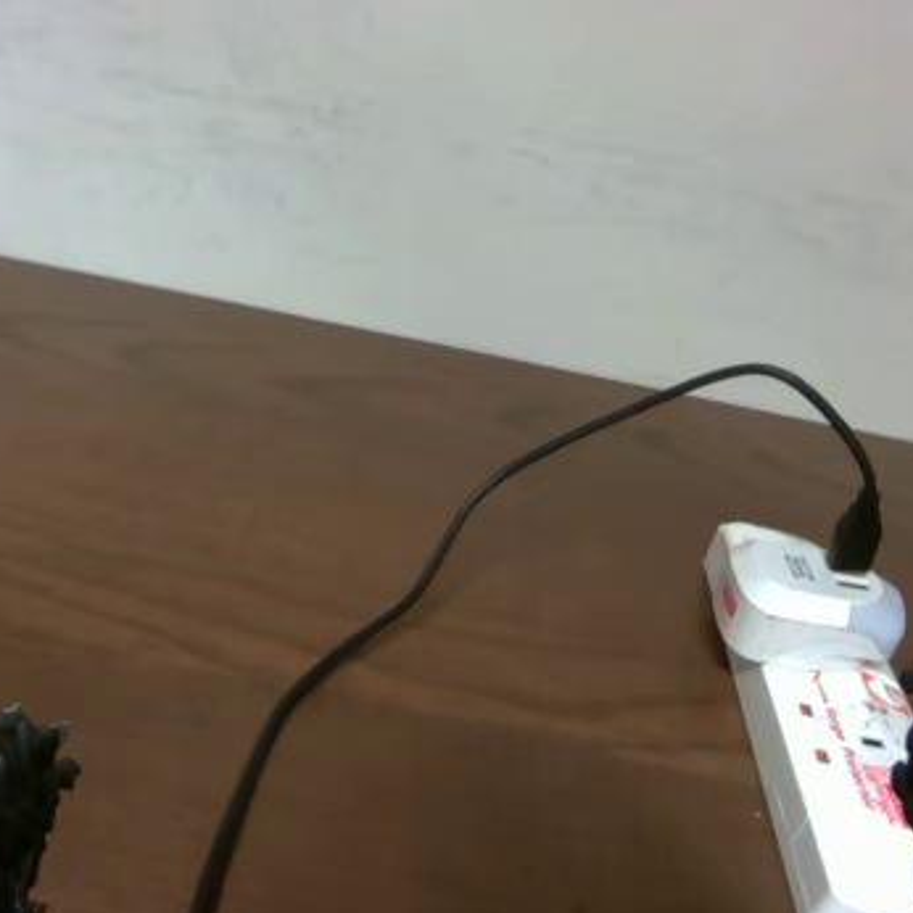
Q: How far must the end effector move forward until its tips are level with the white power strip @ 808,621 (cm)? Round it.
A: 20
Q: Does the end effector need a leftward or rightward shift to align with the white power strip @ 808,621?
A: right
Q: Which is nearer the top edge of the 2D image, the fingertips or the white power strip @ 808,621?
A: the white power strip @ 808,621
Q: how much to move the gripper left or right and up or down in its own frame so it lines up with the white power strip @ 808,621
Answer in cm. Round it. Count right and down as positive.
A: (13, 12)
